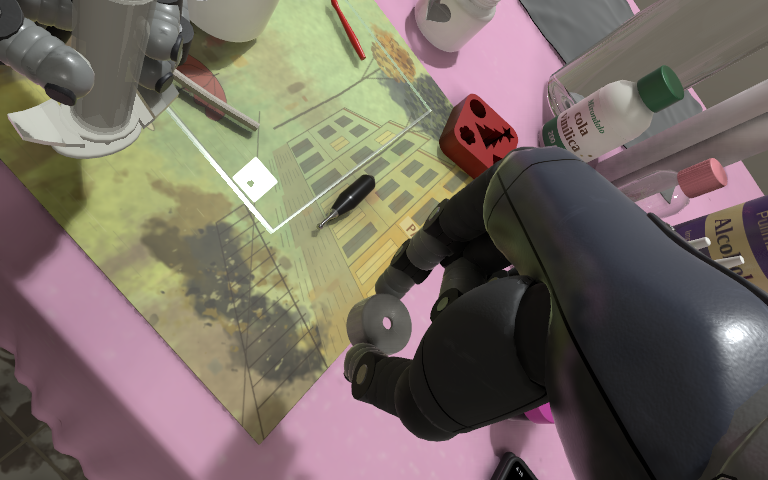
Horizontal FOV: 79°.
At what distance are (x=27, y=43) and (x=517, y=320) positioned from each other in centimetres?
16.0

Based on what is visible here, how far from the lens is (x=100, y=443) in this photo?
283 mm

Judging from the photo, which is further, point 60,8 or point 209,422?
point 209,422

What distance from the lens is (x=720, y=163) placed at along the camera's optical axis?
42.0 centimetres

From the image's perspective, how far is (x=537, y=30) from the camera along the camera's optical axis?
0.53 meters

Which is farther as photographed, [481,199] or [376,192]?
[376,192]

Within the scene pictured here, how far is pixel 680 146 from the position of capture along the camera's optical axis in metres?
0.43

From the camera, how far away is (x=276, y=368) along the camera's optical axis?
0.25 m

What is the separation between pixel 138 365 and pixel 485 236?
0.551 ft

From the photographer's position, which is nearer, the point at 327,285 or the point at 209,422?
the point at 209,422

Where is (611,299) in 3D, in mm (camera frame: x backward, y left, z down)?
(-80, -39, 10)

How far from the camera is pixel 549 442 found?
1.118 feet

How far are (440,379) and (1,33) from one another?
158 millimetres

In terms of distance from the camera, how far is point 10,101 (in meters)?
0.22

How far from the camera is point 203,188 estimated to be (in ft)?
0.84

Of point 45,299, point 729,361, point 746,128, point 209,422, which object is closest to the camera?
point 729,361

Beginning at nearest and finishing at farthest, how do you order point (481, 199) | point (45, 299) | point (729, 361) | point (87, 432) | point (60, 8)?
point (729, 361) → point (481, 199) → point (60, 8) → point (45, 299) → point (87, 432)

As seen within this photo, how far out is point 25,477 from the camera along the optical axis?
74.3cm

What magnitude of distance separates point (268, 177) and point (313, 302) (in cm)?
8.0

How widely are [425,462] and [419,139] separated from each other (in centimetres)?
22.9

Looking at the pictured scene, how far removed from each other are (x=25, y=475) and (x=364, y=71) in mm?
845

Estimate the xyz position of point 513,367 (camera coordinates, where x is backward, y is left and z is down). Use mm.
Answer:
(-95, -26, 26)

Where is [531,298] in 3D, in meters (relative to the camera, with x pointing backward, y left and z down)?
(-0.097, -0.031, 0.012)
